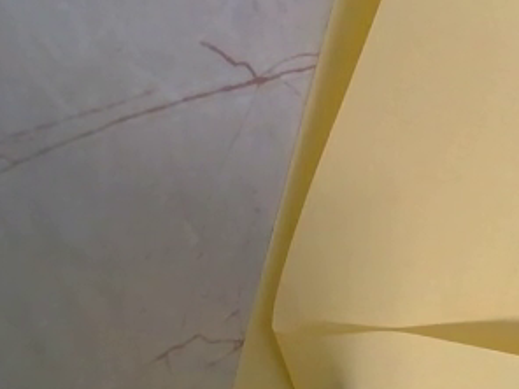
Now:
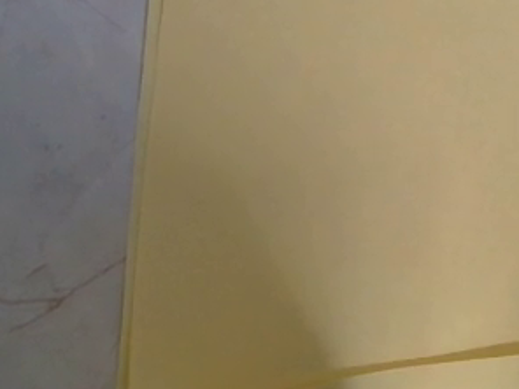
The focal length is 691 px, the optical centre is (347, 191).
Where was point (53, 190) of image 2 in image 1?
[255, 246]
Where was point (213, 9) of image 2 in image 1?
[373, 106]
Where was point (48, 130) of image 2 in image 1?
[260, 197]
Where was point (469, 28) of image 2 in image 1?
out of view
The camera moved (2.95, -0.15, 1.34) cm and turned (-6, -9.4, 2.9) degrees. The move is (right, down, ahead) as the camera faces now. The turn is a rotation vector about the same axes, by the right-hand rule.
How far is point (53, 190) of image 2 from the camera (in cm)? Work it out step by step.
Same point in image 1: (255, 246)
Lens distortion: small
With the camera's turn undone = (255, 246) rotated by (6, 9.4, -2.9) degrees = (370, 175)
Shift in x = 370 - 53 = 317 px
Pixels from centre = 370 - 347 = 23 px
Depth = (focal length · move right - pixels from centre · move ahead) / shift = (691 · 2.95 - 23 · 1.34) / 317 = (2038.45 - 30.82) / 317 = 2007.63 / 317 = 6.3 cm
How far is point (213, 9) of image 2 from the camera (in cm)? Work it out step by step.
Same point in image 1: (373, 106)
Lens distortion: small
With the camera's turn undone = (373, 106) rotated by (6, 9.4, -2.9) degrees = (483, 25)
Shift in x = 483 - 213 = 270 px
Pixels from centre = 483 - 347 = 136 px
Depth = (focal length · move right - pixels from centre · move ahead) / shift = (691 · 2.95 - 136 · 1.34) / 270 = (2038.45 - 182.24) / 270 = 1856.21 / 270 = 6.9 cm
